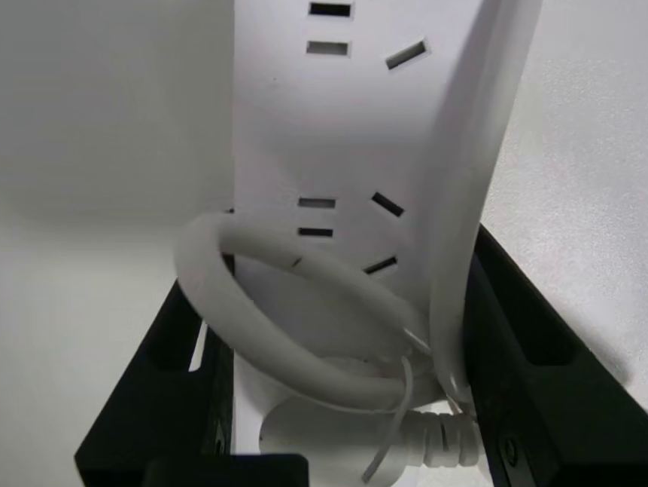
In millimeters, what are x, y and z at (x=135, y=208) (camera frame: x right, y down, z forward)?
(-55, -10, 138)

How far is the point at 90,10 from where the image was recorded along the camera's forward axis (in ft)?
0.375

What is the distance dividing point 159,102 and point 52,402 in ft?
0.378

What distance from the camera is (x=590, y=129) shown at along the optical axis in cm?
12.4

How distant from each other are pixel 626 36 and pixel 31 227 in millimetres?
165

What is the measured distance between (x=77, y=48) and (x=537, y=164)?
0.122 metres

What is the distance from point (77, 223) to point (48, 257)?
0.62 inches

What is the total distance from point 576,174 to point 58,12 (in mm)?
138

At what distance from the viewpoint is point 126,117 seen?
127mm

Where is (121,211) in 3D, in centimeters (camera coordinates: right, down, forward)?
(-5.9, -0.9, 13.8)

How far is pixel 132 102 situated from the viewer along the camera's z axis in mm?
125

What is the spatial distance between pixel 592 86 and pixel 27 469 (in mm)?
226

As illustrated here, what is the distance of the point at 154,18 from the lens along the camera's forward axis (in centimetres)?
11.5

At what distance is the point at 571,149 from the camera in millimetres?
126

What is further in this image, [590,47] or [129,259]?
[129,259]

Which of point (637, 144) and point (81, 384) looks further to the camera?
point (81, 384)

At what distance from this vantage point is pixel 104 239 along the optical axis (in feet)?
0.464

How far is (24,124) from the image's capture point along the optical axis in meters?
0.128

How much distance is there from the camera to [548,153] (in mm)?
127

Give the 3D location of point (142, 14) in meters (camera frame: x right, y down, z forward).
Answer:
(-0.044, -0.056, 0.114)

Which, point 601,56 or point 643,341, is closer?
point 601,56
